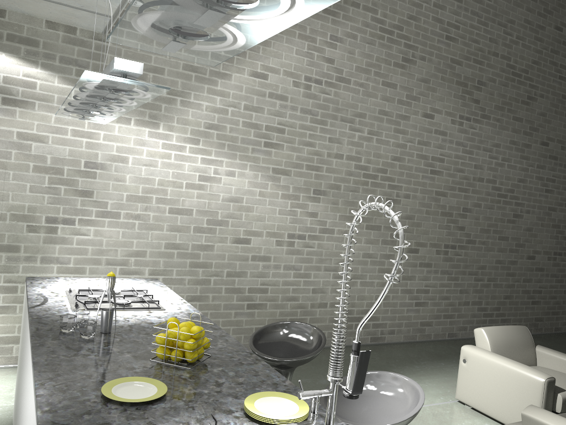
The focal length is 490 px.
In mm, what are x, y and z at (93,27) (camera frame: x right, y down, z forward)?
(-1652, -1609, 4265)

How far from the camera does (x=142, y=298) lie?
292 cm

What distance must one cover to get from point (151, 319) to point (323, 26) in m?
4.05

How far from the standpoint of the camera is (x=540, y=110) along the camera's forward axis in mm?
7380

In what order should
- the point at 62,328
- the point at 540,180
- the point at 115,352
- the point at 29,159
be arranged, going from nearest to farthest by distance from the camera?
the point at 115,352
the point at 62,328
the point at 29,159
the point at 540,180

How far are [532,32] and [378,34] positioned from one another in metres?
2.87

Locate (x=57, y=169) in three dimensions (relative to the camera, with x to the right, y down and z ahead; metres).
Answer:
(-1.98, -0.38, 4.29)

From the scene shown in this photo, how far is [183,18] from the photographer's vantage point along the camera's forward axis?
1010 mm

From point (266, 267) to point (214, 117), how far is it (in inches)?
66.7

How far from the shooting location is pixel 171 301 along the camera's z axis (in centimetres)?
306

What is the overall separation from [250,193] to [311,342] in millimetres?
2481

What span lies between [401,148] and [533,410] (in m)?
3.96

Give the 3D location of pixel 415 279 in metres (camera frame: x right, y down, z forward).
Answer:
(1.73, 0.88, 6.42)

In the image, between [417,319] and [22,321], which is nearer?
[22,321]

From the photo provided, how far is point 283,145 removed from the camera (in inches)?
210

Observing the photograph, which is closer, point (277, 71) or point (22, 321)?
point (22, 321)

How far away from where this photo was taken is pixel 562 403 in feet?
12.5

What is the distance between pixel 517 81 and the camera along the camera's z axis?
7.07 m

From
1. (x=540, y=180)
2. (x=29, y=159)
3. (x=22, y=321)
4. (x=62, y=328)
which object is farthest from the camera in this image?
(x=540, y=180)

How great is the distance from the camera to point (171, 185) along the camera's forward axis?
4789mm

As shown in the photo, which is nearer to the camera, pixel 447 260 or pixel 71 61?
pixel 71 61

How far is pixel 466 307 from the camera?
692 cm

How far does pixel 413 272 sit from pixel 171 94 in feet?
12.3
